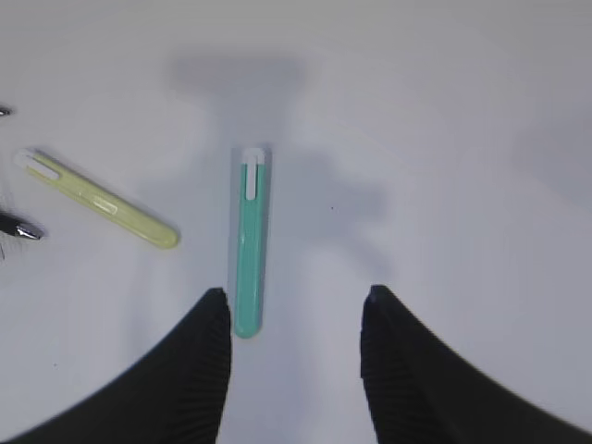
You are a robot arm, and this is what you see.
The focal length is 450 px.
Which side of the frame, right or left, would you cut away to lose the teal knife seen at x=251, y=240 while keeping the yellow knife seen at x=97, y=198?
Right
Suppose the picture is rotated 270 degrees clockwise. Is the yellow knife seen at x=97, y=198 then in the top or bottom half?
Bottom
